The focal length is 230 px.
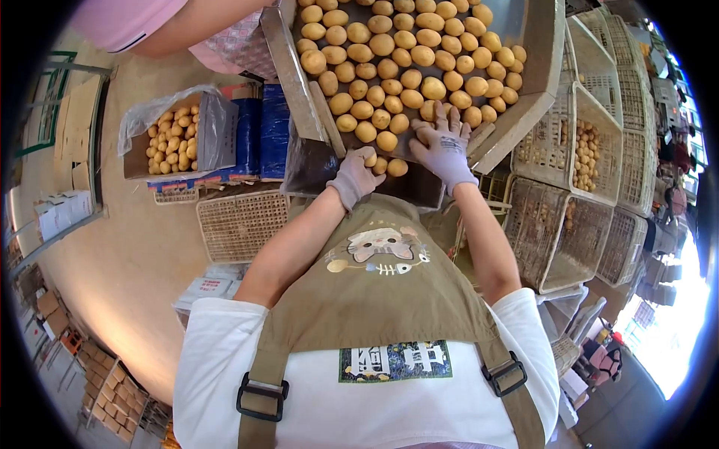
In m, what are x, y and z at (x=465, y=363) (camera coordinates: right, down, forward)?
(0.098, 0.130, 0.172)

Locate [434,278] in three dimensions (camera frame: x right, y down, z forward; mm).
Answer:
(84, 61, 249)

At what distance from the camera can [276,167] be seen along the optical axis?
0.797 m

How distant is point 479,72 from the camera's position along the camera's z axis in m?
0.380

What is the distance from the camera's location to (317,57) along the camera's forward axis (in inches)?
12.46

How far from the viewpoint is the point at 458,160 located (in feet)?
1.214

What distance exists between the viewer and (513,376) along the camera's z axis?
0.145 meters

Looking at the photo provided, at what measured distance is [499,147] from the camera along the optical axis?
375mm

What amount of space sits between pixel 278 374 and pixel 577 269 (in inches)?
50.65

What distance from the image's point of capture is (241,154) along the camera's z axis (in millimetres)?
819

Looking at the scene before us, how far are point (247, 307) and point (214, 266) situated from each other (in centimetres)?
114.6

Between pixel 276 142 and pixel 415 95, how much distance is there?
57.0cm

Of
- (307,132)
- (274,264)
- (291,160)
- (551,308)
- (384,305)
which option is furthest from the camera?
(551,308)

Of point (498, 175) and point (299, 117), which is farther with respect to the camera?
point (498, 175)

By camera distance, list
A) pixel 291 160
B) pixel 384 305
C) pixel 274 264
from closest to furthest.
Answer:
pixel 384 305, pixel 274 264, pixel 291 160

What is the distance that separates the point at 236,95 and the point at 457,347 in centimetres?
102.3

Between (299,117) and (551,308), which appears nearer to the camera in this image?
(299,117)

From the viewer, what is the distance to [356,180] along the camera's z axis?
40.9 centimetres

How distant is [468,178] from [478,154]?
0.097 metres

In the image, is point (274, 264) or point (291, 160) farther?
point (291, 160)

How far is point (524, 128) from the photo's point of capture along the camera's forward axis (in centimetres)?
34.9

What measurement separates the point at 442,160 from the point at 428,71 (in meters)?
0.207

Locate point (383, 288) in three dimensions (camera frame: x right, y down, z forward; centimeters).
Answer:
(2.3, 6.5, 22.8)
